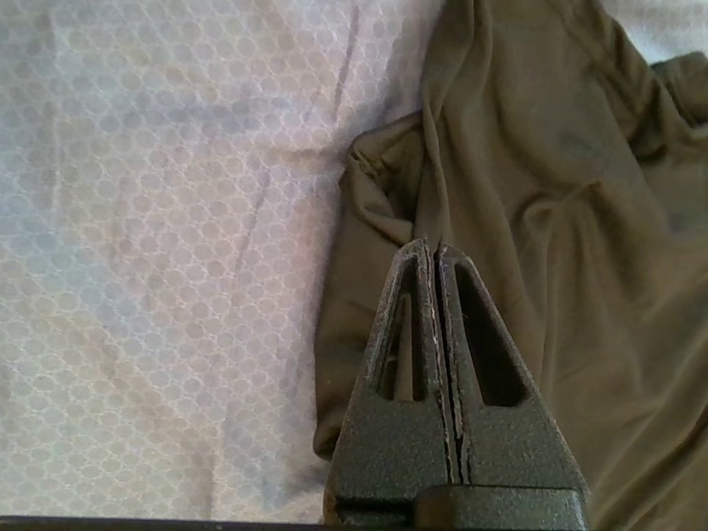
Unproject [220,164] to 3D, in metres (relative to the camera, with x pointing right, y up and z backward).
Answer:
(-0.052, 0.039, -0.191)

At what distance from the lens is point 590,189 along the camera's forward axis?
217 millimetres

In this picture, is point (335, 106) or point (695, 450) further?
point (695, 450)

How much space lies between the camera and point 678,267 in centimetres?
25.0

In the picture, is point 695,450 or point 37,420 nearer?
point 37,420

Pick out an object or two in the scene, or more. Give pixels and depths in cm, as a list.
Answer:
- garment (618, 295): 25.0 cm
- sheet (102, 220): 18.5 cm

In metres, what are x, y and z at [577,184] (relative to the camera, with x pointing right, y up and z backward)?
(0.103, 0.037, -0.213)

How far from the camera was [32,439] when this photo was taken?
0.199 m

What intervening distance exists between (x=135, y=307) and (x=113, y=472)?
7.6 centimetres

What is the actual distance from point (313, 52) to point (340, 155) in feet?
0.133

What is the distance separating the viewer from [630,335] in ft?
0.858

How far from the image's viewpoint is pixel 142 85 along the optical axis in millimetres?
182

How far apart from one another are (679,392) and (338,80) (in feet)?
0.898

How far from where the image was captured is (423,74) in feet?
0.647

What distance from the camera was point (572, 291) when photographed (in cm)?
24.4

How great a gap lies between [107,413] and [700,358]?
1.066 feet

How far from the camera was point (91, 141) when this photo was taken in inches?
7.17
